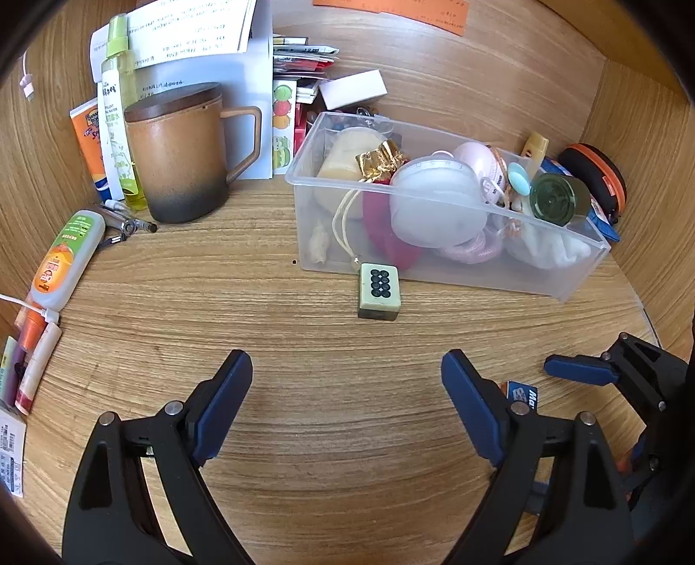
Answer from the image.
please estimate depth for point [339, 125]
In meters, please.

That's 0.241 m.

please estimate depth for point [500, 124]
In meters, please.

That's 0.333 m.

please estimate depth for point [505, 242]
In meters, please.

That's 0.154 m.

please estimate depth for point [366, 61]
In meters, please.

That's 0.266 m.

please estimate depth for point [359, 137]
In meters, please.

That's 0.205 m.

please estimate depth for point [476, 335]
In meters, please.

That's 0.166 m.

